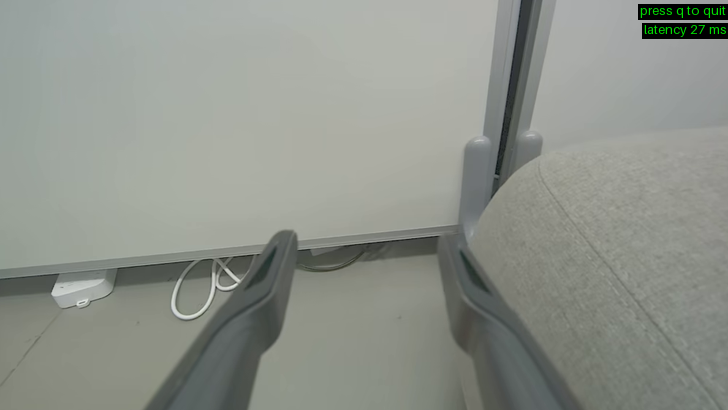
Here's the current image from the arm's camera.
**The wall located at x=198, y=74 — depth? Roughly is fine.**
Maybe 46 centimetres.

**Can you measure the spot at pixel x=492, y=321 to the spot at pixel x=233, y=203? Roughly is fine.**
Roughly 55 centimetres.

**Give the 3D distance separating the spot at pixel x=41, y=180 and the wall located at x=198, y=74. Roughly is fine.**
Just about 30 centimetres.

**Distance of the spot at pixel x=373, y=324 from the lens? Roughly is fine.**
It's roughly 55 centimetres from the lens.

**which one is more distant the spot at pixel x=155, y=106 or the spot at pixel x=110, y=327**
Probably the spot at pixel x=110, y=327.

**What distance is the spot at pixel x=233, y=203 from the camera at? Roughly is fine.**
Maybe 56 centimetres.

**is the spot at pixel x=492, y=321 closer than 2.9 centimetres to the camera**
No

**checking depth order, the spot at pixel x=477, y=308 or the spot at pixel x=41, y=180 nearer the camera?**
The spot at pixel x=477, y=308, by the look of it.

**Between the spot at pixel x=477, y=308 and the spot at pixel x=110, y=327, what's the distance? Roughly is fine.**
approx 70 centimetres

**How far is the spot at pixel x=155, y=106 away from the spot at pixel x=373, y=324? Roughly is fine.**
I'd say 44 centimetres.

